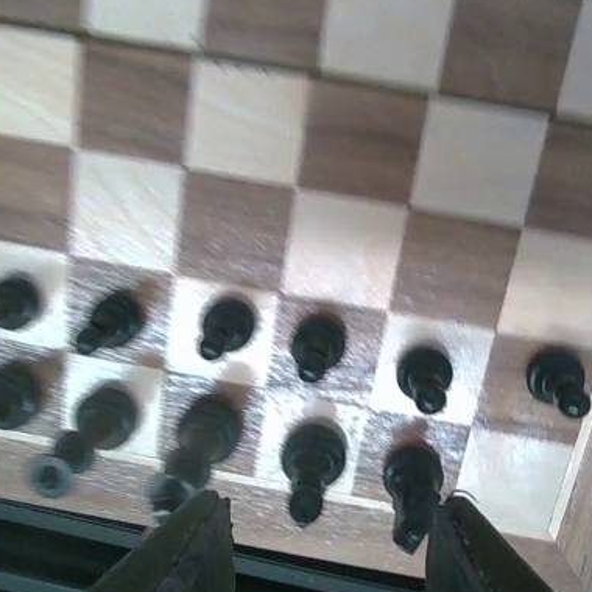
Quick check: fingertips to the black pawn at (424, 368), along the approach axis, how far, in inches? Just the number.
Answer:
2.9
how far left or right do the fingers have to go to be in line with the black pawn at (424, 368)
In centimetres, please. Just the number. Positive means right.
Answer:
+2.4
